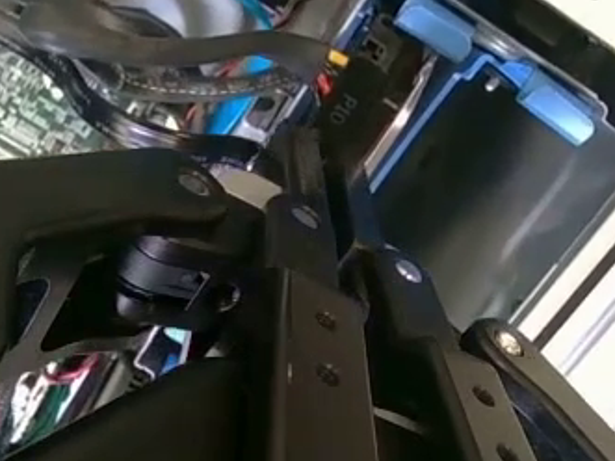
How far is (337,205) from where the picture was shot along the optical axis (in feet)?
0.482

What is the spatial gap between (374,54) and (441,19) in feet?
0.055

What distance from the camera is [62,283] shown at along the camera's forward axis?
0.095m

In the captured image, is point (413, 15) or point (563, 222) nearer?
point (413, 15)

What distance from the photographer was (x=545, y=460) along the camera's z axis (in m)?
0.109

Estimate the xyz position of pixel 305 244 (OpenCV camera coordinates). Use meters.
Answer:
(0.000, 0.002, 0.117)

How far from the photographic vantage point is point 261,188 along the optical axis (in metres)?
0.130

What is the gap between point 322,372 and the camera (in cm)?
8.6

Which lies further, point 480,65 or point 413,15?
point 480,65

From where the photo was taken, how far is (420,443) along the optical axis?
0.093 meters

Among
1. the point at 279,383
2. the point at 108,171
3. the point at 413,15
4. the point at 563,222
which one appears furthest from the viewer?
the point at 563,222

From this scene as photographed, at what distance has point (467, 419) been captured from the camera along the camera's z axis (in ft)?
0.291

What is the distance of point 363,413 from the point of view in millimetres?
82

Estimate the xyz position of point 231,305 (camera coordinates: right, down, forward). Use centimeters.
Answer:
(-1.1, 1.1, 11.0)

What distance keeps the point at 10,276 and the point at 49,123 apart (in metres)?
0.240

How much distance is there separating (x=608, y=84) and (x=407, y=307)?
3.02 inches

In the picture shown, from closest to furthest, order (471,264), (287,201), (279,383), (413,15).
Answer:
1. (279,383)
2. (287,201)
3. (413,15)
4. (471,264)

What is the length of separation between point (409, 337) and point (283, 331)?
2.7cm

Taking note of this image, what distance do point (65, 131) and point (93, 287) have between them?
0.214 metres

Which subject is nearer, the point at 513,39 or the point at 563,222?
the point at 513,39

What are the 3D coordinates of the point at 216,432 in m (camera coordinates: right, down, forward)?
(-0.010, 0.022, 0.080)

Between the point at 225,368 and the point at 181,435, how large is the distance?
0.045 ft

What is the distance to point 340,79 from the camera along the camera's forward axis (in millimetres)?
156
